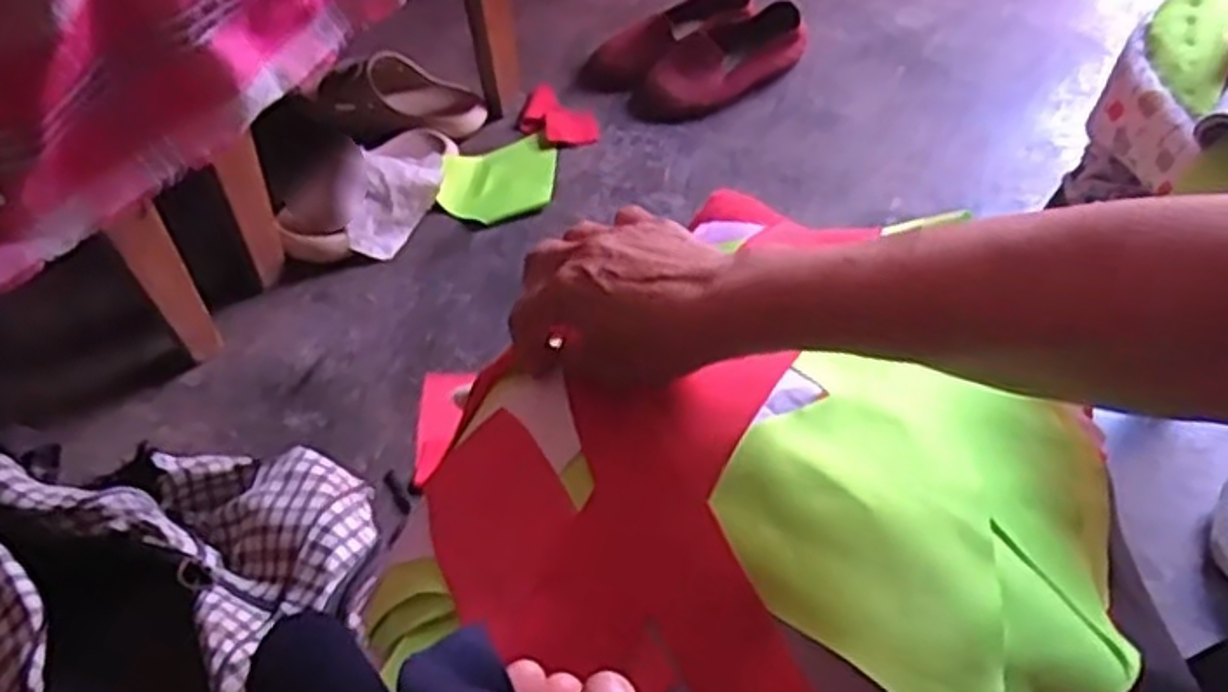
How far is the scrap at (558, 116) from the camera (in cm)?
117.0
